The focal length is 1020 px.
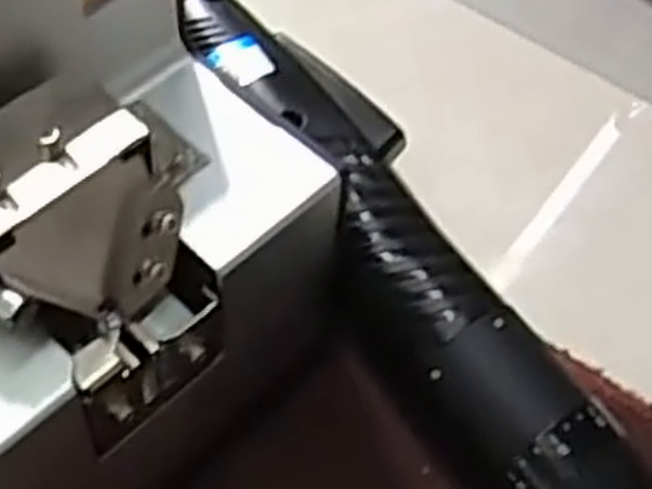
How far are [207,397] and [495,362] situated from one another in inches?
2.98

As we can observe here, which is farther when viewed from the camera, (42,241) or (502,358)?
(502,358)

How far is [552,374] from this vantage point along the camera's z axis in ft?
0.87

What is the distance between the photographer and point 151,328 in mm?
213

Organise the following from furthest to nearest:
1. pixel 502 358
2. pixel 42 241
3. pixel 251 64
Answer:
1. pixel 251 64
2. pixel 502 358
3. pixel 42 241

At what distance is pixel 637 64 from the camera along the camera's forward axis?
372 mm

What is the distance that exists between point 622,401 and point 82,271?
0.533 ft

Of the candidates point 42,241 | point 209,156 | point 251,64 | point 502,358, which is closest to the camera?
point 42,241

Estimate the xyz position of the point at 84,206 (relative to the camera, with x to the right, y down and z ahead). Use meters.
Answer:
(-0.048, -0.008, 0.199)

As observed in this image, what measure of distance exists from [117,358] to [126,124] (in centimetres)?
4.8

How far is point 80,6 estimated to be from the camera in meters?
0.21

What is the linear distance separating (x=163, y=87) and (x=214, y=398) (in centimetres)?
8.4

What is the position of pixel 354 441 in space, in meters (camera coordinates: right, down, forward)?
(0.007, 0.052, 0.274)

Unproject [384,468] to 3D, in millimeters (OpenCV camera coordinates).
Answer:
(15, 59, 271)

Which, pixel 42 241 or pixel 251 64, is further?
pixel 251 64

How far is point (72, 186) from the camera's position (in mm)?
197

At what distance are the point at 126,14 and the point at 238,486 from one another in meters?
0.12

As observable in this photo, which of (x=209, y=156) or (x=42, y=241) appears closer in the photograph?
(x=42, y=241)

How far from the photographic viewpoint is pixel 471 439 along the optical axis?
0.877 ft

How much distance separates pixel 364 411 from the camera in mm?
277

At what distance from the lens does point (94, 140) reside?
202 millimetres

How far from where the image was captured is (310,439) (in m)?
0.27
